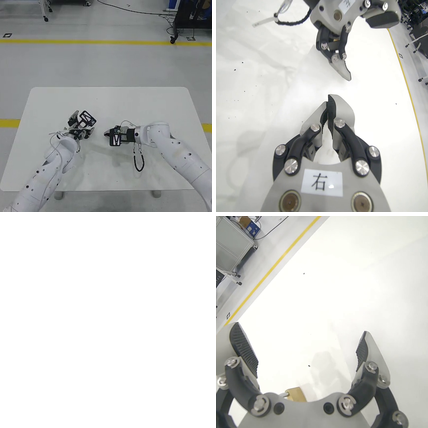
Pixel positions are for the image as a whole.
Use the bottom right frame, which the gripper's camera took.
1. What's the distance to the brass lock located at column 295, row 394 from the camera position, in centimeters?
approx. 18.8cm
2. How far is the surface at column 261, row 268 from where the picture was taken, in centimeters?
approx. 202.5cm
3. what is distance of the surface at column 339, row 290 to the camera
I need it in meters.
approx. 0.238m
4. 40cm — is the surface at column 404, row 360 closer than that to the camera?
yes
